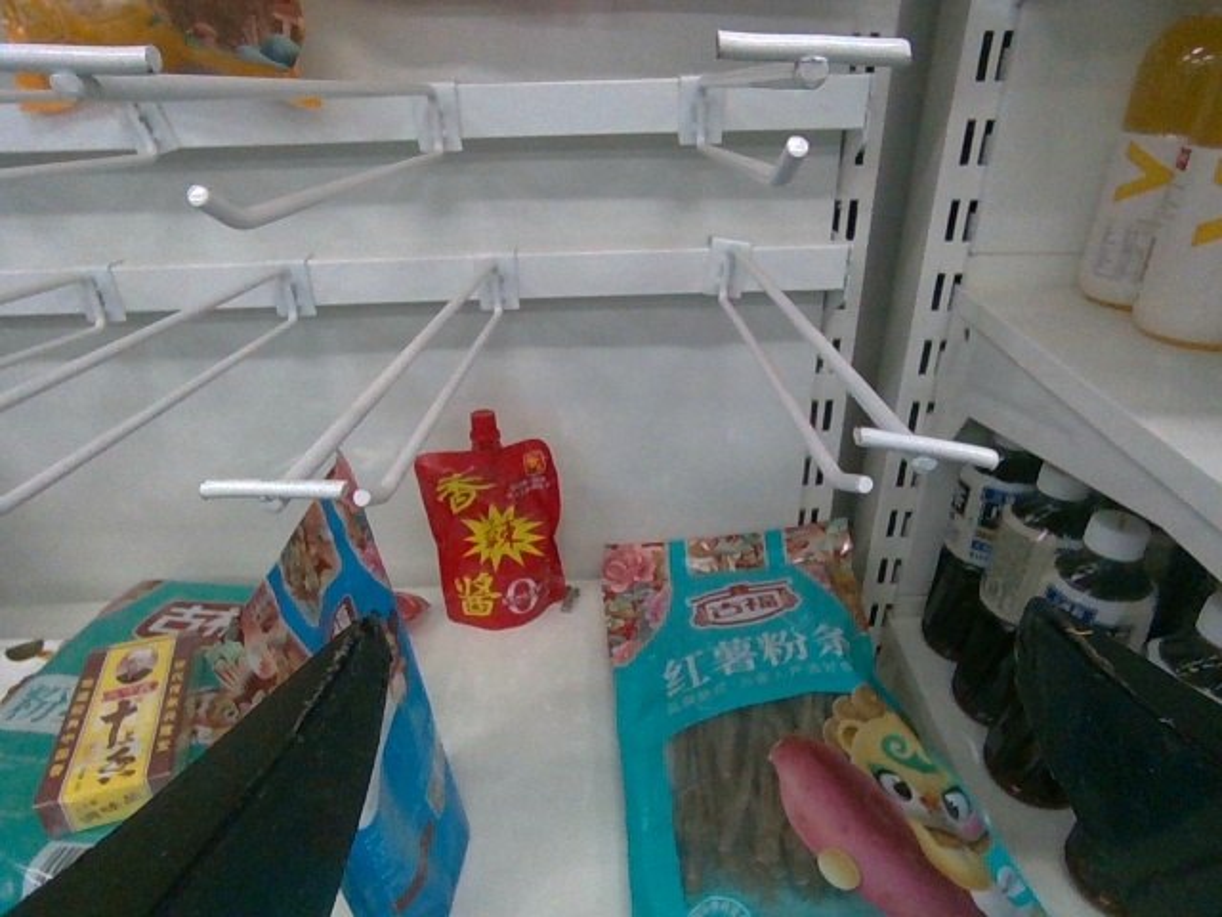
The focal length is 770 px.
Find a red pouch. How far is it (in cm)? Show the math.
Location: (489, 495)
Edge pixels: (433, 532), (560, 504)
Apparent size = √((560 − 433)² + (532 − 504)²) = 130 px
Actual size ≈ 9.3 cm
Distance = focal length × actual size / apparent size = 770 × 9.3 / 130 = 55.1 cm
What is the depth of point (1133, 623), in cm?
43.1
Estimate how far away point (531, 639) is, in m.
0.580
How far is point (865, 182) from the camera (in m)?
0.505
